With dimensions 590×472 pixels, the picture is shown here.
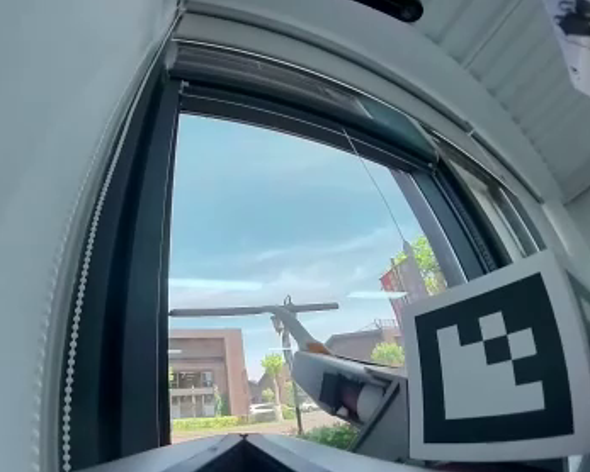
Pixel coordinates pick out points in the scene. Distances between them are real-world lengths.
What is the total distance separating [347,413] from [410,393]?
2.45 inches

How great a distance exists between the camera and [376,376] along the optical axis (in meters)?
0.110

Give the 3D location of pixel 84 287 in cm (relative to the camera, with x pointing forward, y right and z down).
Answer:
(14.9, -15.4, 3.0)

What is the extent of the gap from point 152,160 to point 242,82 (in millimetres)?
367

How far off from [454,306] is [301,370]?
119 millimetres

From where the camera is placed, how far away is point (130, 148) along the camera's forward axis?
27.9 cm

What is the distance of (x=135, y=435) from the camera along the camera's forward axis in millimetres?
126

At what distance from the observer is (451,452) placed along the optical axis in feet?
0.197

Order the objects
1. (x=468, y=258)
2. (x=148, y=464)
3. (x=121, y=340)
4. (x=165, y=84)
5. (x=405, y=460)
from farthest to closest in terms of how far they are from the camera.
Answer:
(x=468, y=258)
(x=165, y=84)
(x=121, y=340)
(x=405, y=460)
(x=148, y=464)

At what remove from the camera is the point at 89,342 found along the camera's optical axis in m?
0.130

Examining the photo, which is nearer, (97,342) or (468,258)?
(97,342)

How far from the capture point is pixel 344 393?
0.422ft

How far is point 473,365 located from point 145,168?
366mm

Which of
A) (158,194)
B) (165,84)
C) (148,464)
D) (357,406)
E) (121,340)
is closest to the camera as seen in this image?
(148,464)

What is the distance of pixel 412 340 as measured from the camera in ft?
0.311

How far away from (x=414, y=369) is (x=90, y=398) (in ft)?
0.608

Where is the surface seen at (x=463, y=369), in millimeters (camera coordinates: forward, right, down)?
(73, 58, 40)

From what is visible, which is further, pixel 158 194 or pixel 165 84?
pixel 165 84

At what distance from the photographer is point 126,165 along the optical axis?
25.9 cm

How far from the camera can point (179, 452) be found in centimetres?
6.1

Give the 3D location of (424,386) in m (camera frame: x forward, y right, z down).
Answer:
(0.080, 0.049, 0.051)

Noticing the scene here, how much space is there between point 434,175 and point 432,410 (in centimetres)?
93.5

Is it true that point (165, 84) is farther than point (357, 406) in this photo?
Yes
